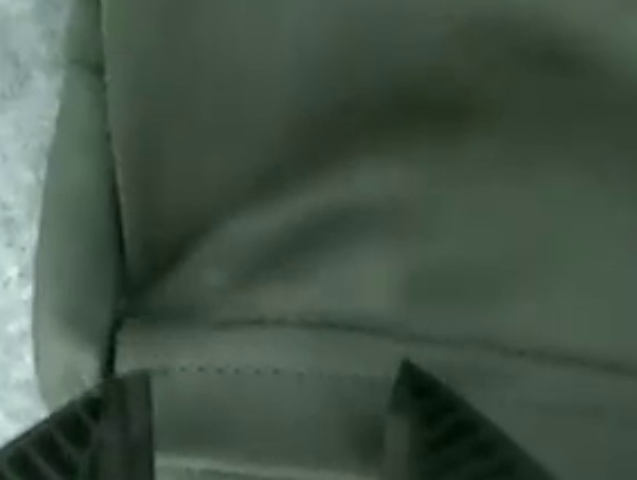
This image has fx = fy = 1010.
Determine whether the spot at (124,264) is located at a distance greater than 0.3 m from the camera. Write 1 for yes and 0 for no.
0
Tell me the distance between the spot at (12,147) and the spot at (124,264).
The distance is about 0.023 m.
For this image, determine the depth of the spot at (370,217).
Approximately 0.134 m.
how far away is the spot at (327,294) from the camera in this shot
Around 0.137 m.
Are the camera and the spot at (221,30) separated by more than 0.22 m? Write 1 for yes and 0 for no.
0
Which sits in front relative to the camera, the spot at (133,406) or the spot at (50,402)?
Should be the spot at (133,406).
